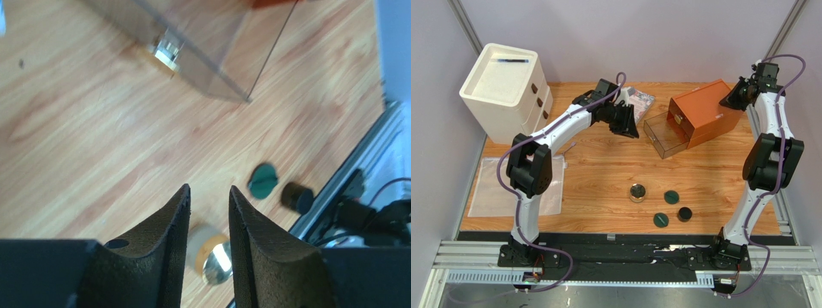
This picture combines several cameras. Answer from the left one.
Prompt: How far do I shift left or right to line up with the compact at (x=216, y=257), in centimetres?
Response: right 0.6

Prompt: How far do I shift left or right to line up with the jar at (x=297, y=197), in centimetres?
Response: right 12.8

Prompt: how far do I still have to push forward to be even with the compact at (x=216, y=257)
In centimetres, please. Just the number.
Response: 2.9

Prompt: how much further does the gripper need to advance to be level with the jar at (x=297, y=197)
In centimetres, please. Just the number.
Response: 13.7

